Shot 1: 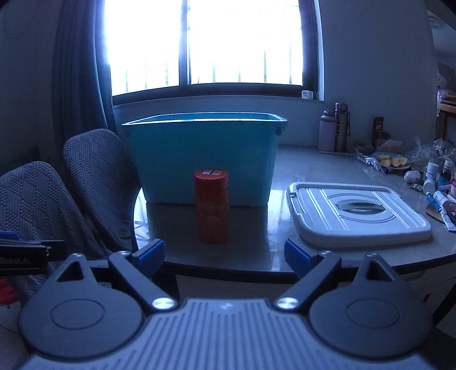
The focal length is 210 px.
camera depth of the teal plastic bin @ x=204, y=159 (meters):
0.38
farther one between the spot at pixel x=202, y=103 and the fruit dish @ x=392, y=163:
spot at pixel x=202, y=103
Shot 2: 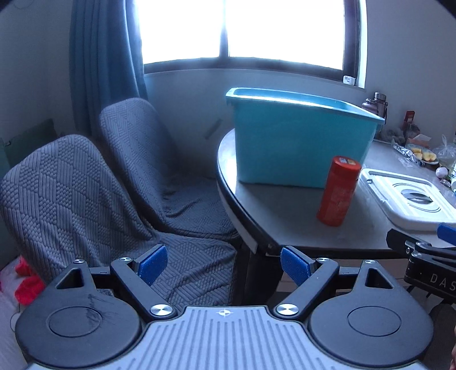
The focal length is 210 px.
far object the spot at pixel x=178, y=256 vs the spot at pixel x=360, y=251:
spot at pixel x=178, y=256
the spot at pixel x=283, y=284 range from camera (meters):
0.41
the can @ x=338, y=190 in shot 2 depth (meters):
0.30
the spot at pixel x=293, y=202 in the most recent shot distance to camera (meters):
0.39
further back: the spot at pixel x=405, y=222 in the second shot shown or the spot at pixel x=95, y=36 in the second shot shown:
spot at pixel x=95, y=36 in the second shot shown
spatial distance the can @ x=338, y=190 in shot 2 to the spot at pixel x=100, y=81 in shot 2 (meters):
1.08
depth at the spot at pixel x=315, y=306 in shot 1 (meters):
0.05
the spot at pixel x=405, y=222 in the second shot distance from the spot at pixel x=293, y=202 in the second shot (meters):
0.24
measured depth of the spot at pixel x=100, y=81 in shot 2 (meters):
0.79
